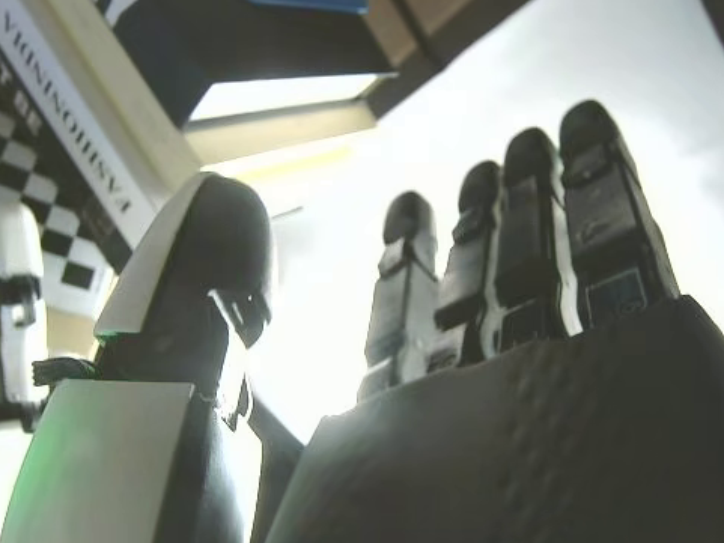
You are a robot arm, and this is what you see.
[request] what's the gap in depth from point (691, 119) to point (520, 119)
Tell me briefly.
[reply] The difference in camera distance, point (520, 119) minus point (691, 119), is 6.5 centimetres.
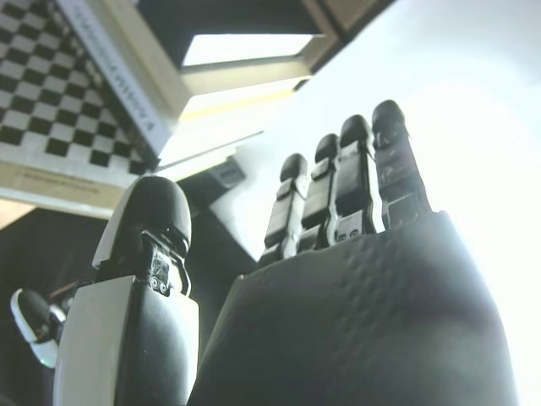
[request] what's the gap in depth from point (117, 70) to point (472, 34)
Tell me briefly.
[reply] The difference in camera distance, point (472, 34) minus point (117, 70), is 10.7 centimetres.
